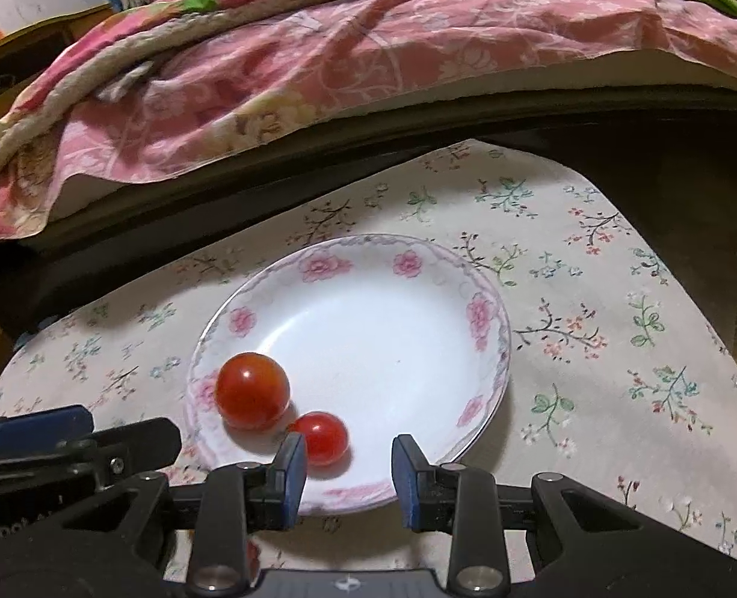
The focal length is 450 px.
- Seen from the camera, which is farther off, pixel (157, 62) or pixel (651, 448)?
A. pixel (651, 448)
B. pixel (157, 62)
- B
- How much distance separates the camera from pixel (37, 402)?
A. 550 millimeters
B. 307 millimeters
- B
- What depth would a depth sensor at the camera report for pixel (496, 184)?
A. 742 millimeters
B. 1556 millimeters
C. 168 millimeters
D. 353 millimeters
- D
- Determine the distance from pixel (37, 402) to pixel (157, 62).
A. 311 millimeters
B. 212 millimeters
- A
